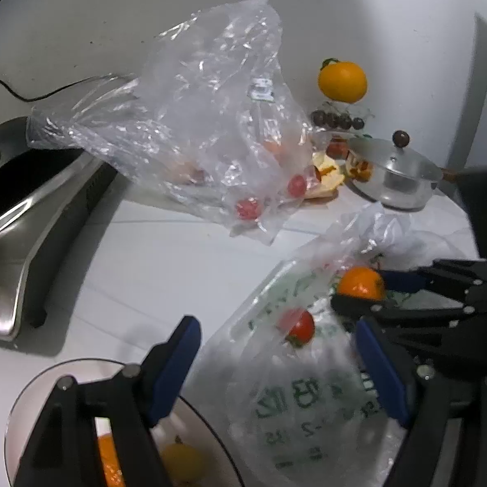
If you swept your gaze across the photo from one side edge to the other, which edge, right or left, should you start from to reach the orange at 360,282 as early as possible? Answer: right
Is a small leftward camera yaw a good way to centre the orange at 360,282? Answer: no
